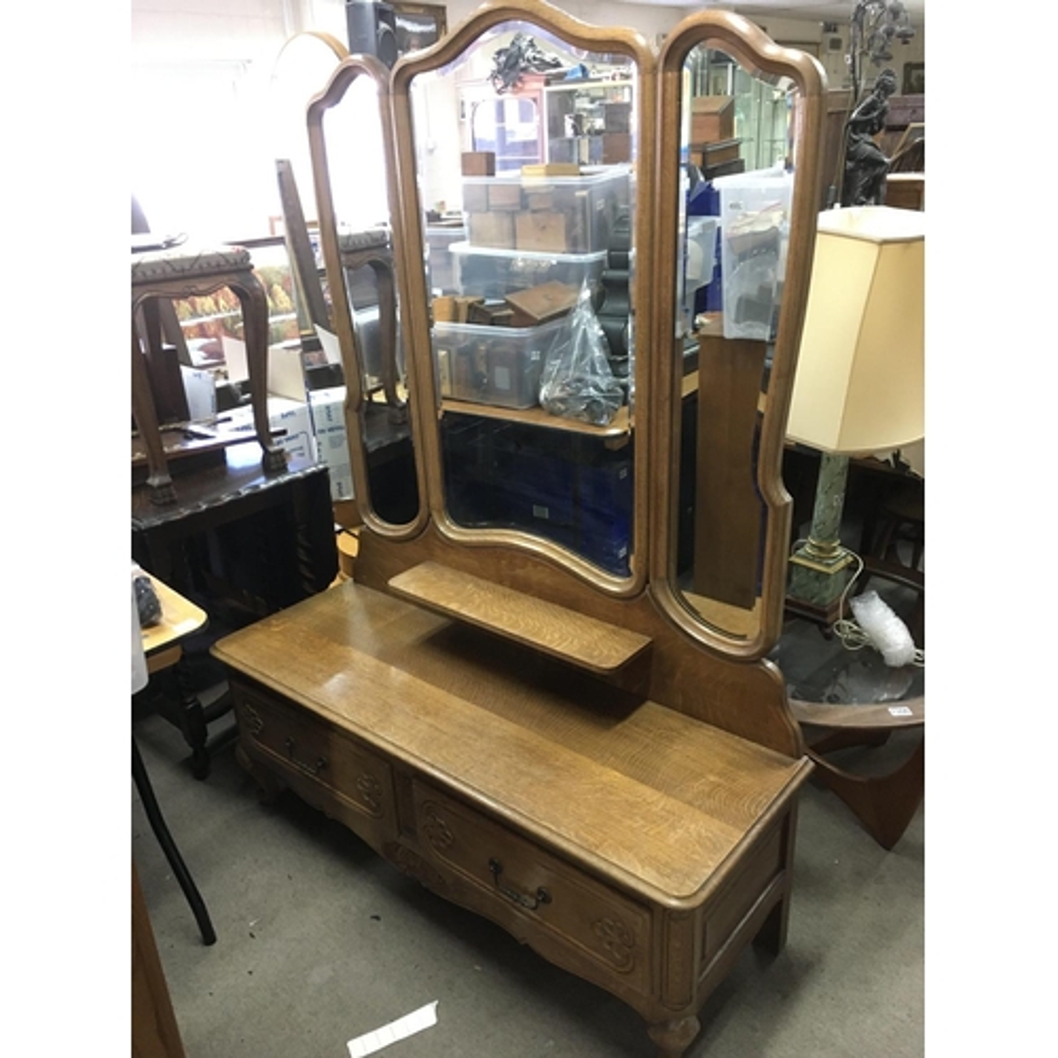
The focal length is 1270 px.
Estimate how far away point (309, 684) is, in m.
2.298
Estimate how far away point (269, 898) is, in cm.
243.2
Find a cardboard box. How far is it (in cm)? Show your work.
Location: (333, 439)
Edge pixels: (324, 390), (343, 498)
Size in the image = sqrt((343 - 324)^2 + (498 - 390)^2) = 110 px
Physical size ≈ 25.1 cm
Depth = focal length * physical size / size in the image = 1270 * 25.1 / 110 = 289.8 cm
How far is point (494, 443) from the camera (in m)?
2.323
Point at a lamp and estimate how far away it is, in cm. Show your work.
Location: (855, 375)
Edge pixels: (817, 616), (885, 206)
Size in the image = sqrt((885 - 817)^2 + (616 - 206)^2) = 416 px
Physical size ≈ 69.3 cm
Depth = focal length * physical size / size in the image = 1270 * 69.3 / 416 = 211.6 cm
